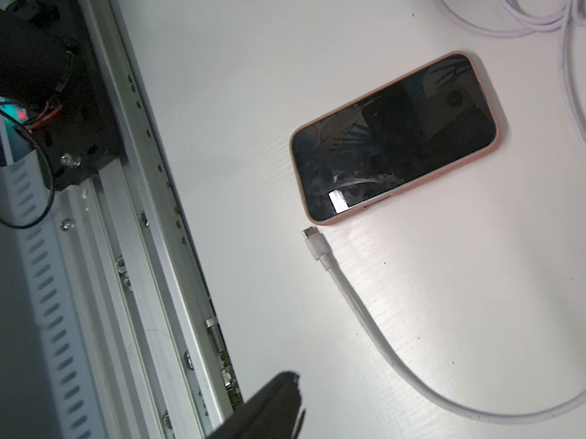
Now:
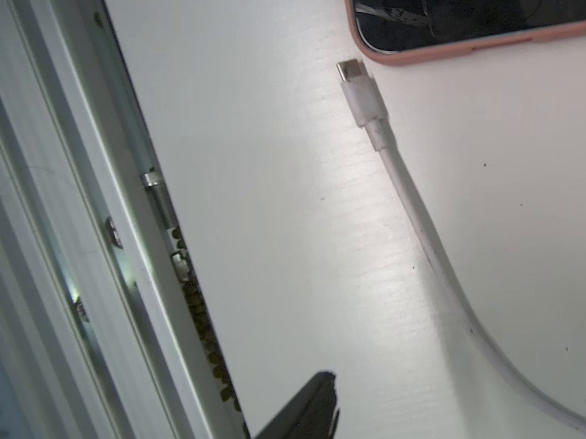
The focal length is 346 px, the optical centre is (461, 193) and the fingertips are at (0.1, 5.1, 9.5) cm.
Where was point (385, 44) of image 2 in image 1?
[322, 216]
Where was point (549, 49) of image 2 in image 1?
[404, 197]
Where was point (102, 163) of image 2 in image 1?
[184, 319]
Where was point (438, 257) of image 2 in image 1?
[368, 322]
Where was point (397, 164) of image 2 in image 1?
[339, 275]
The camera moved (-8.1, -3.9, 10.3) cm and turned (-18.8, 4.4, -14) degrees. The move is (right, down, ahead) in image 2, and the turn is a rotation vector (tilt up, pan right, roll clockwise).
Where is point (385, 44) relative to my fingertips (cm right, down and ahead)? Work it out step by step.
Same point in image 1: (322, 216)
Lens distortion: small
Without the rotation = (322, 216) rotated by (18.8, -4.4, 14) degrees = (295, 58)
Disparity in x = 295 − 385 = -90 px
Pixels from centre = 295 − 461 = -166 px
Depth = (focal length × move right − pixels from centre × move ahead) / disparity = (346 × (-8.1) − (-166) × 10.3) / (-90) = (-2802.6 − (-1709.8)) / (-90) = -1092.8 / (-90) = 12.1 cm
Right of the camera ≈ -2.7 cm
Down from the camera ≈ -4.9 cm
Offset = (right, down, depth) − fingertips = (-2.7, -4.9, 12.1) − (0.1, 5.1, 9.5) = (-2.8, -10.0, 2.6) cm
Would closing now pinch that exact spot? no
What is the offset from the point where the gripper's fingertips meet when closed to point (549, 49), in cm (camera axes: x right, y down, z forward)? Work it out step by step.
Same point in image 1: (404, 197)
Lens distortion: small
Without the rotation = (404, 197) rotated by (18.8, -4.4, 14) degrees = (387, 61)
Disparity in x = 387 − 549 = -162 px
Pixels from centre = 387 − 461 = -74 px
Depth = (focal length × move right − pixels from centre × move ahead) / disparity = (346 × (-8.1) − (-74) × 10.3) / (-162) = (-2802.6 − (-762.2)) / (-162) = -2040.4 / (-162) = 12.6 cm
Right of the camera ≈ 3.2 cm
Down from the camera ≈ -4.9 cm
Offset = (right, down, depth) − fingertips = (3.2, -4.9, 12.6) − (0.1, 5.1, 9.5) = (3.1, -10.0, 3.1) cm
Would closing now pinch that exact spot? no
